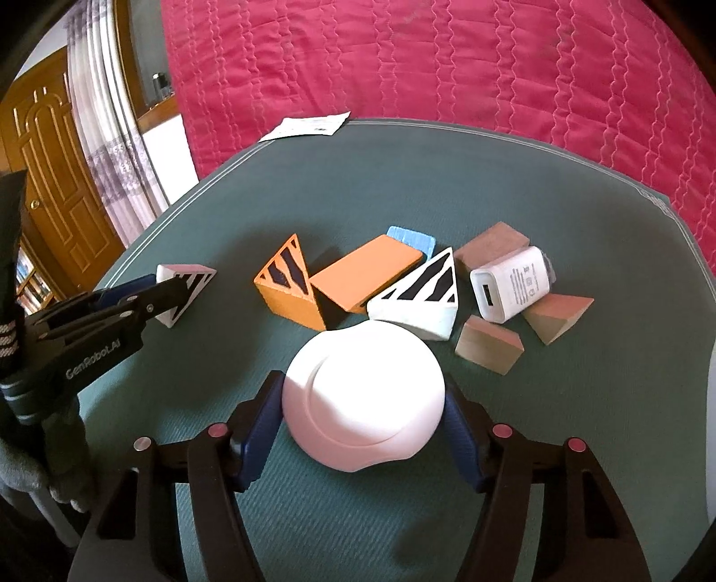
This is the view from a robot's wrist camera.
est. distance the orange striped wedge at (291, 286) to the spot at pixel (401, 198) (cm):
14.5
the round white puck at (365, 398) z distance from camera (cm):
10.5
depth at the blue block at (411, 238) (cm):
15.4
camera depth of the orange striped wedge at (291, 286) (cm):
13.6
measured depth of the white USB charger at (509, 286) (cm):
12.5
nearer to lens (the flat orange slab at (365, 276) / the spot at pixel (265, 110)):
flat orange slab at (365, 276)
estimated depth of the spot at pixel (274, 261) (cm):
15.0
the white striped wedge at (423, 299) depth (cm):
12.1
